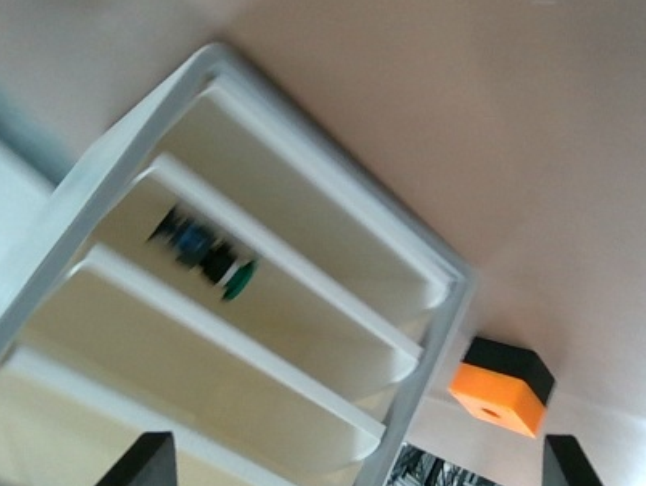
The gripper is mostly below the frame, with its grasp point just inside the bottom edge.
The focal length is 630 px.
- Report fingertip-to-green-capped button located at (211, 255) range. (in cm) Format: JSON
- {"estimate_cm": 32.9}
